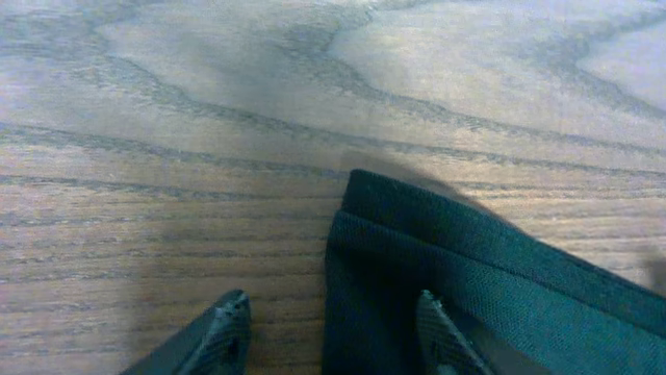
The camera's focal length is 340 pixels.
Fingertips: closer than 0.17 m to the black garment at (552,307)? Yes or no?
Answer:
yes
